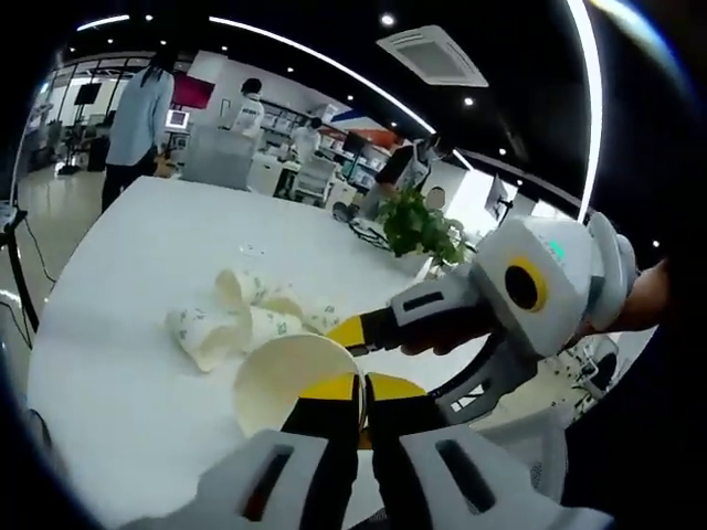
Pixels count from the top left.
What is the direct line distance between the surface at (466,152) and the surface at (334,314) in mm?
6040mm
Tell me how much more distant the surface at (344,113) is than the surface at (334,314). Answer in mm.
4445mm
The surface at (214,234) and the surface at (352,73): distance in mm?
3772mm
